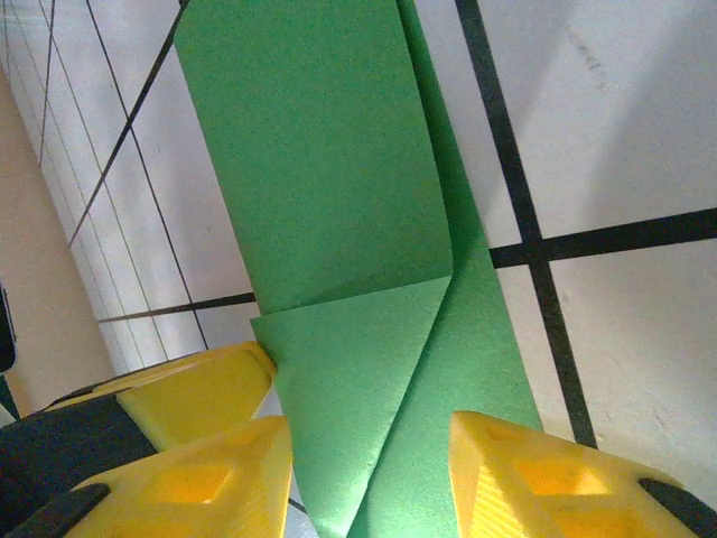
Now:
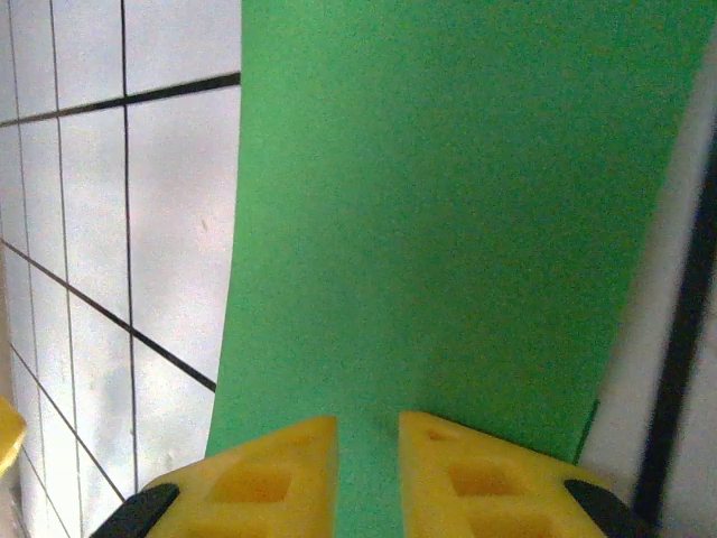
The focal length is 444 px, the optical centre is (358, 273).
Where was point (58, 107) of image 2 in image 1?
[85, 204]
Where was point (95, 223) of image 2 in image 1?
[119, 261]
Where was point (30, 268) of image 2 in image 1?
[112, 325]
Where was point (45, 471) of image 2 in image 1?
hidden
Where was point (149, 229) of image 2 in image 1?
[133, 242]
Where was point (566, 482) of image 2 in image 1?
on the gripper
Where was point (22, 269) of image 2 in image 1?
[110, 330]
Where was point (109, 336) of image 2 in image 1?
[147, 329]
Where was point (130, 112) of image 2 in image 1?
[106, 181]
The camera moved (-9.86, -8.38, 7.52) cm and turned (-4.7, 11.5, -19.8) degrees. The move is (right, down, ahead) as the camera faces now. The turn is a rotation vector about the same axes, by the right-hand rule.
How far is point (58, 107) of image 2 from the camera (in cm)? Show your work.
In image 1: (85, 204)
Lens distortion: small
Corrected for the turn = (85, 204) rotated by (4.7, -11.5, 19.8) degrees = (-8, 29)
Shift in y = 29 - 107 = -78 px
Pixels from centre = 29 - 273 = -244 px
Depth = (focal length × move down - pixels from centre × move ahead) / shift = (444 × (-8.38) - (-244) × 7.52) / (-78) = (-3720.72 - (-1834.88)) / (-78) = -1885.84 / (-78) = 24.2 cm
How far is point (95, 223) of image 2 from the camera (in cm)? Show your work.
In image 1: (119, 261)
Lens distortion: small
Corrected for the turn = (119, 261) rotated by (4.7, -11.5, 19.8) degrees = (14, 110)
Shift in y = 110 - 223 = -113 px
Pixels from centre = 110 - 273 = -163 px
Depth = (focal length × move down - pixels from centre × move ahead) / shift = (444 × (-8.38) - (-163) × 7.52) / (-113) = (-3720.72 - (-1225.76)) / (-113) = -2494.96 / (-113) = 22.1 cm
